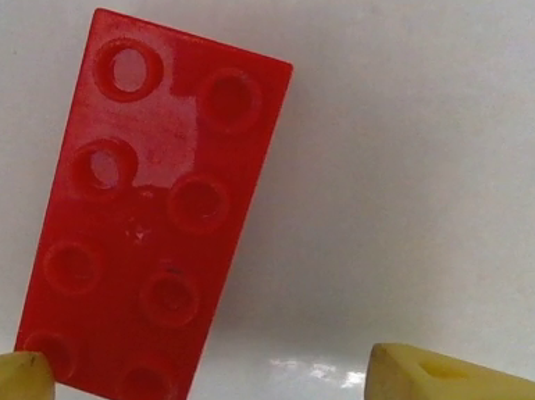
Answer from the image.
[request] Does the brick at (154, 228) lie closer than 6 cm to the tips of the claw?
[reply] yes
